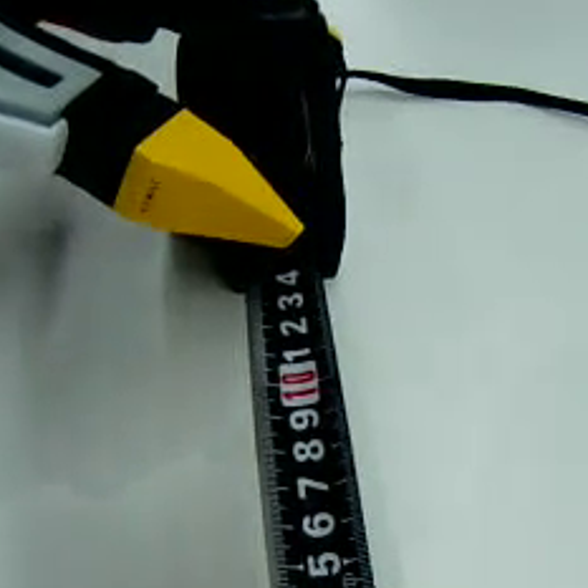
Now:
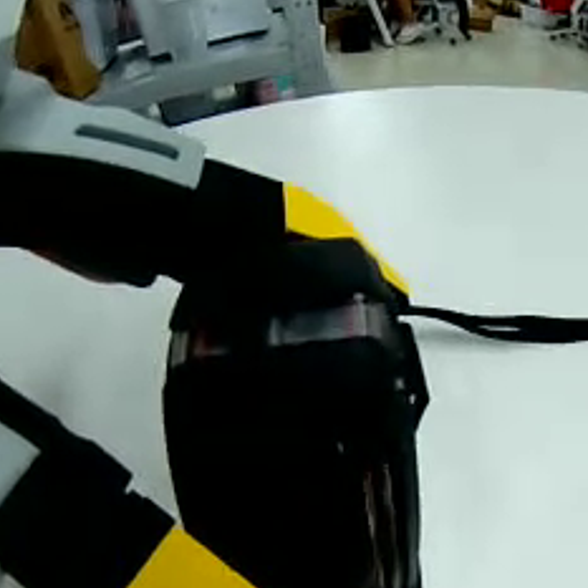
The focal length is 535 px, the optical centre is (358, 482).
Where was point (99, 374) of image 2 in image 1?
hidden
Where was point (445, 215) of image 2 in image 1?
[393, 27]
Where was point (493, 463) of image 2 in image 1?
[410, 165]
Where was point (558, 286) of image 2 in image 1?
[482, 71]
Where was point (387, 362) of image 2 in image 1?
[309, 29]
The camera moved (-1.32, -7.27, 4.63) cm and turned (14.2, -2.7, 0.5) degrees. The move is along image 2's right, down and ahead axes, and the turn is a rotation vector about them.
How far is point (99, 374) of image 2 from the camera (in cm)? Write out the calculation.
Match in image 1: hidden, so can't triangulate
Estimated depth ≈ 20.6 cm
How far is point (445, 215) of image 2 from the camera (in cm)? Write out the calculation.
Match in image 1: (393, 27)
Lens distortion: too large to triangulate
Estimated depth ≈ 24.9 cm
